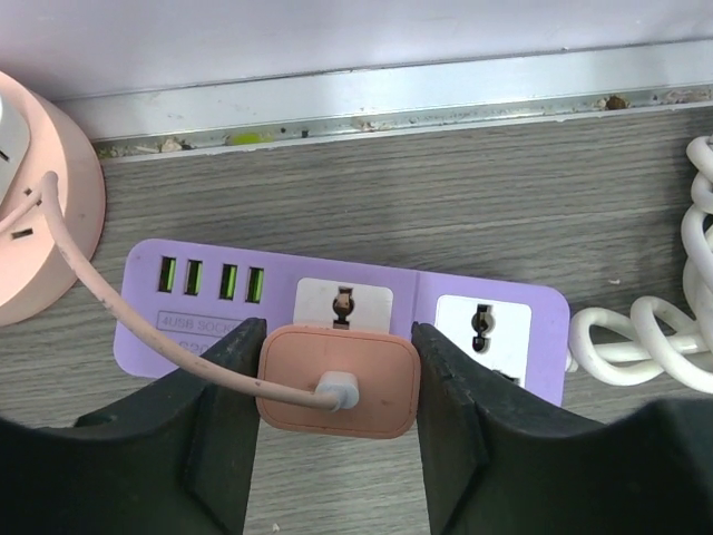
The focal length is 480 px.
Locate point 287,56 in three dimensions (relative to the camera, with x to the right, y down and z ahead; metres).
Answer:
(-0.028, -0.086, 0.195)

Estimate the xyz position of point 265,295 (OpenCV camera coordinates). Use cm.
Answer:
(-3.1, 1.0, 16.6)

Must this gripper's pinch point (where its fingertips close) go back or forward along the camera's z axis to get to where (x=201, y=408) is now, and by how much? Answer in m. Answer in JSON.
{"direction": "back", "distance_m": 0.070}

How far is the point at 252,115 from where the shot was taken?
0.205m

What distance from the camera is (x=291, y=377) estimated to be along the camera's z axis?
120mm

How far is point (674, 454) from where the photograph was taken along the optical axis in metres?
0.035

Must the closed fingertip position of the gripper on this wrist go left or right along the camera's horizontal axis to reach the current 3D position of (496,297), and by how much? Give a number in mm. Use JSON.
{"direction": "right", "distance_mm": 54}

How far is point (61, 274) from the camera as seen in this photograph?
180 millimetres

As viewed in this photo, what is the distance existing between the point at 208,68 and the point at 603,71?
16.7cm

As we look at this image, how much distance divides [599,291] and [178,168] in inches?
7.16

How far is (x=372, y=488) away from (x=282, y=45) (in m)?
0.180

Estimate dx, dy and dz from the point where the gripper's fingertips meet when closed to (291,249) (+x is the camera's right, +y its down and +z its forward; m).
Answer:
(-0.021, -0.026, 0.048)

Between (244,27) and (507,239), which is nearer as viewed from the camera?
(244,27)

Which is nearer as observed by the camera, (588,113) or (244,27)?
(244,27)

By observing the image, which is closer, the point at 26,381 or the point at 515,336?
the point at 515,336

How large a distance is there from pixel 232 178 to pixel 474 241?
103 millimetres

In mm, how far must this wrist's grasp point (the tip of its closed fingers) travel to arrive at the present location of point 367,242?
58

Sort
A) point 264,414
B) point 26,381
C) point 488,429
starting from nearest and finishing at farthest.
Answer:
point 488,429 < point 264,414 < point 26,381

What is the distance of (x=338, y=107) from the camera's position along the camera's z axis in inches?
8.10

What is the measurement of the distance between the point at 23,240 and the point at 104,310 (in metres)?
0.042

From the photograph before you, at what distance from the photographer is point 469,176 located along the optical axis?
0.663ft

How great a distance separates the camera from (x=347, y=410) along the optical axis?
0.120m

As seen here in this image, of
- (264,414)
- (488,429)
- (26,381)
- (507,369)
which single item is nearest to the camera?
(488,429)

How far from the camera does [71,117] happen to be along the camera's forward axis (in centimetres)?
20.2

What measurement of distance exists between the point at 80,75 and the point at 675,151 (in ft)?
0.813

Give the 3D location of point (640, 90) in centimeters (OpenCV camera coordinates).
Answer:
(12.3, -7.6, 21.0)

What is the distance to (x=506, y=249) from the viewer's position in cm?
20.0
